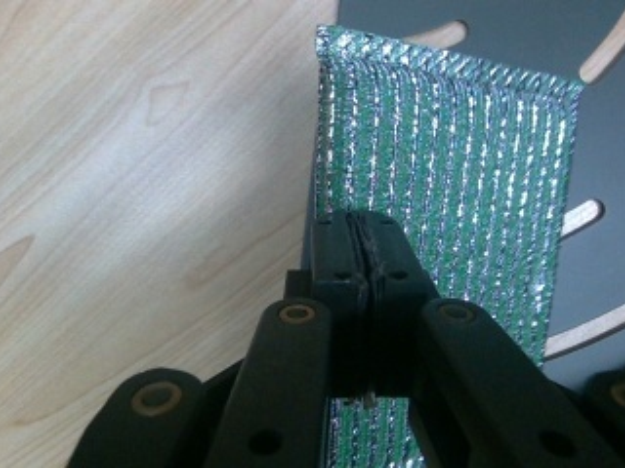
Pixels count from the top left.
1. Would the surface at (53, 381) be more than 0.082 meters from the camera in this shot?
yes
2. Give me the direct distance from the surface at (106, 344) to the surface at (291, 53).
about 0.131 meters
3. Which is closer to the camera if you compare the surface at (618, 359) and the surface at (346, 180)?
the surface at (346, 180)
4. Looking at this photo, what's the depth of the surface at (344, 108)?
about 0.121 meters
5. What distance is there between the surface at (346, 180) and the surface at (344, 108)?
about 0.021 meters
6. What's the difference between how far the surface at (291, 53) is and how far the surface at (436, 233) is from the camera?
about 0.022 meters
